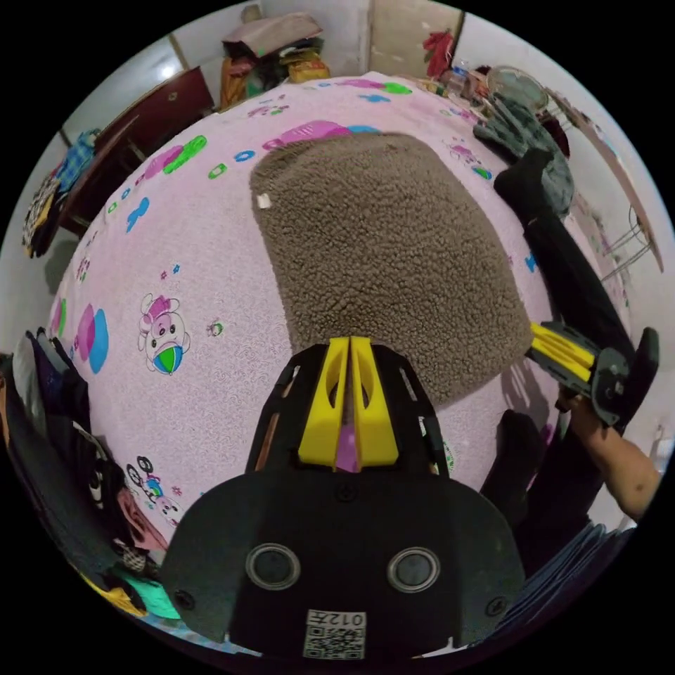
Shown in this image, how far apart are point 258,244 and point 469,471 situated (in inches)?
17.10

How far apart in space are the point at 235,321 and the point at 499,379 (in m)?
0.367

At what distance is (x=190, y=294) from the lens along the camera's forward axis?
0.723 feet

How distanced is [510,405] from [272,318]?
36.4 centimetres

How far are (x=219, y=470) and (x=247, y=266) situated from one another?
275mm

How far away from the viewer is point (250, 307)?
222mm

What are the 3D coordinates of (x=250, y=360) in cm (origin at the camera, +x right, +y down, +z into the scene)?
(-10.4, 2.1, 21.8)

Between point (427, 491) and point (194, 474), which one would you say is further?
point (194, 474)

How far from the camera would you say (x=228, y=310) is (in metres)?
0.221

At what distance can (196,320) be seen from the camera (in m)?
0.218

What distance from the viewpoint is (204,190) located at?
0.760 feet

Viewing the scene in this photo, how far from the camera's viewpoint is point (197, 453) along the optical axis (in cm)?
20.6

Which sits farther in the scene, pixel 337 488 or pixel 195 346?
pixel 195 346

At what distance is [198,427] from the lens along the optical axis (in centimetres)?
20.9

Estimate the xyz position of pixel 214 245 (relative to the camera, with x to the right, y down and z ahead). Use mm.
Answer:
(-175, -135, 226)

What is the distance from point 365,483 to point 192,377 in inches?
10.19

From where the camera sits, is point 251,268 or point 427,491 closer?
point 427,491

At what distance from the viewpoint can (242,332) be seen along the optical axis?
0.220m

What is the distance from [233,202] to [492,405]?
1.589ft

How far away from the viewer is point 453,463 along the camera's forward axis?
0.214 metres

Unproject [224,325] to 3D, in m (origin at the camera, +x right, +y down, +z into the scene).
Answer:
(-0.141, -0.020, 0.220)
